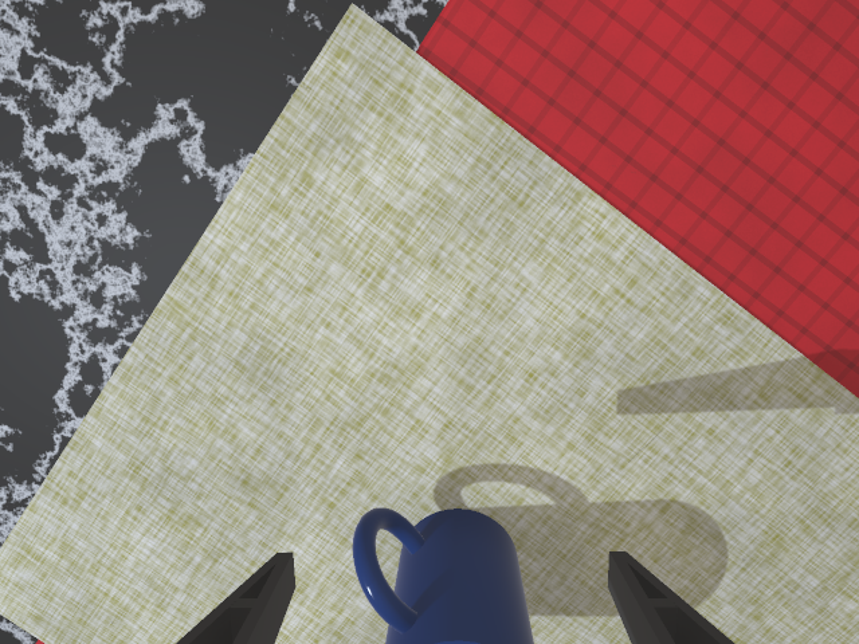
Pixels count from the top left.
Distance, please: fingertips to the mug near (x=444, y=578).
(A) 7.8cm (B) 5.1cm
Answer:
(A)
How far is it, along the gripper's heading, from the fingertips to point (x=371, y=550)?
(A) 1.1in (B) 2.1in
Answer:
(B)
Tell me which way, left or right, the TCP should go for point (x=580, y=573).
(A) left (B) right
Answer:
(B)
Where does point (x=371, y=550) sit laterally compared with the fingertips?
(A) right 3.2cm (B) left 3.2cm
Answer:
(B)
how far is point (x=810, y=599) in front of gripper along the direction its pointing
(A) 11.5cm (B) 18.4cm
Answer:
(A)
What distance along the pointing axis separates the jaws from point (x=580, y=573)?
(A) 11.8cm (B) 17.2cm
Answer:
(A)
